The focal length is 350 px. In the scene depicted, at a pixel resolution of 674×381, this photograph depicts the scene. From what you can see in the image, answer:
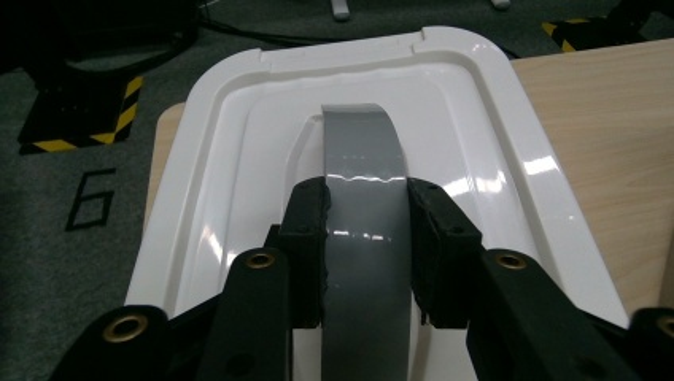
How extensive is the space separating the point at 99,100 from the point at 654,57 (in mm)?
1439

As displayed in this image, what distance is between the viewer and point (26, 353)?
74.5 cm

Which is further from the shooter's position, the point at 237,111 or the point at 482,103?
the point at 237,111

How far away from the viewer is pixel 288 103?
0.192m

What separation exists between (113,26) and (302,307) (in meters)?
1.598

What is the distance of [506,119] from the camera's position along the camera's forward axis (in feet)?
0.510

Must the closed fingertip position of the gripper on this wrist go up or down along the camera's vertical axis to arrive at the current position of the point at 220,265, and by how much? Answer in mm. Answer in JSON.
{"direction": "down", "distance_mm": 25}

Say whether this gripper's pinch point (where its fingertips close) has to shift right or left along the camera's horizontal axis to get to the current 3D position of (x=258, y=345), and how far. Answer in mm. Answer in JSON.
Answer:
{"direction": "left", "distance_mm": 21}

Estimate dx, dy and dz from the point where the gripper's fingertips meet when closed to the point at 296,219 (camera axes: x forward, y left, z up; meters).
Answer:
(-0.033, 0.019, 0.001)

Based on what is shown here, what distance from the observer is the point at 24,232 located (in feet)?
2.991

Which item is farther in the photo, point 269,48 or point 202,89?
point 269,48

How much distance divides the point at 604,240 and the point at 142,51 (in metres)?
1.631

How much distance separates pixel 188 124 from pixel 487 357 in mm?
173

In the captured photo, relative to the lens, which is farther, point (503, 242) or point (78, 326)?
point (78, 326)

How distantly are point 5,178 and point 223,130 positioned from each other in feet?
4.057

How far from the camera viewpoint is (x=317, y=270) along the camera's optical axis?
3.04 inches

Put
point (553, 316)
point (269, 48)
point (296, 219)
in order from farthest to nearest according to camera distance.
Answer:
point (269, 48) > point (296, 219) > point (553, 316)

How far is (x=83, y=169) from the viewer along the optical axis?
104.1 cm

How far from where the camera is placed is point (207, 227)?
0.533 feet

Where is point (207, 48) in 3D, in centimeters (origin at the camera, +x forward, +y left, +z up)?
(142.3, 53.8, 59.1)

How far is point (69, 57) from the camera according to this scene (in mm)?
1272

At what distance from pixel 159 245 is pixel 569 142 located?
33.1 cm

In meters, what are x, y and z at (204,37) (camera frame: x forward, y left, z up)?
(1.469, 0.569, 0.658)

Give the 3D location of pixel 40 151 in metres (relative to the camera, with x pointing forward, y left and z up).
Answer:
(1.076, 0.933, 0.123)

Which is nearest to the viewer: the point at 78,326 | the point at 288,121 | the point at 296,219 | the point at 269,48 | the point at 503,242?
the point at 296,219

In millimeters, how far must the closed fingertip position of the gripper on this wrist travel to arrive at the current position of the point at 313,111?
92

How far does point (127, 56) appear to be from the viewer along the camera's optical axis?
1.379 metres
